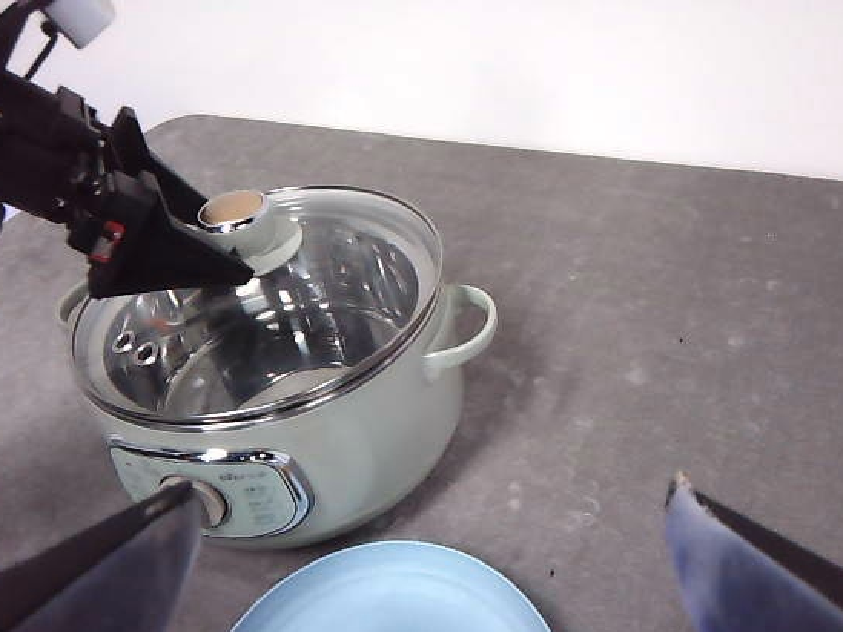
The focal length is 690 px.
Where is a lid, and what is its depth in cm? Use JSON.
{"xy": [344, 260], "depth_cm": 50.5}
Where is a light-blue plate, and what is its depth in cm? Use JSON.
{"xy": [375, 605], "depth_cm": 41.7}
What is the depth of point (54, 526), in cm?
49.5
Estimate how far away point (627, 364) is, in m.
0.547
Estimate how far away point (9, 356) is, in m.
0.646
